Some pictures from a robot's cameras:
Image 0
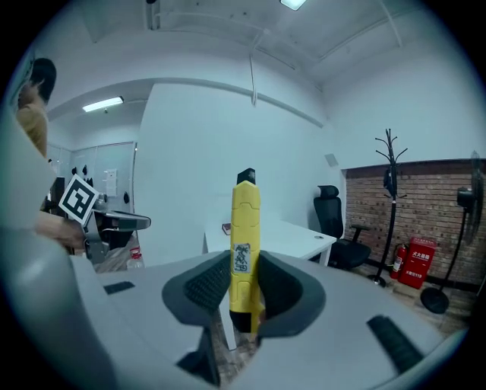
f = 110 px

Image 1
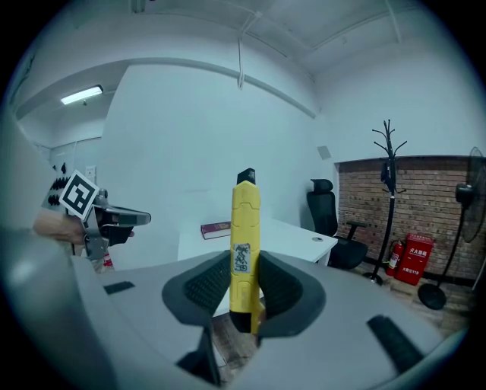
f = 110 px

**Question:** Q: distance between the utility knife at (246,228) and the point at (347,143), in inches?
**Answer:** The segment joining the utility knife at (246,228) and the point at (347,143) has a length of 78.4 inches.

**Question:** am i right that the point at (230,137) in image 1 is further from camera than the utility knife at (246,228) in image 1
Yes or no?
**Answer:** yes

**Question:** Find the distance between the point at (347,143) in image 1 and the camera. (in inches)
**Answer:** The distance from the camera to the point at (347,143) in image 1 is 48.6 inches.

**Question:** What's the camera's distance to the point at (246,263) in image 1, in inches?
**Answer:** The camera is separated from the point at (246,263) in image 1 by 3.9 inches.

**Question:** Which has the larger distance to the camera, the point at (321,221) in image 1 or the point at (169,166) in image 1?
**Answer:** Measured from the camera, the farther of the point at (321,221) in image 1 and the point at (169,166) in image 1 is the point at (321,221) in image 1.

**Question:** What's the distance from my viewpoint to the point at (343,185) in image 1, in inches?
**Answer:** The point at (343,185) in image 1 has a depth from the camera of 59.0 inches.

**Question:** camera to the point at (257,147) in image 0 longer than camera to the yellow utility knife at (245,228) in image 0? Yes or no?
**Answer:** yes

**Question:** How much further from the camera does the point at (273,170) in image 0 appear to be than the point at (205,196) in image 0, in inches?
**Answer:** The camera's distance to the point at (273,170) in image 0 is greater than its distance to the point at (205,196) in image 0 by 10.1 inches.

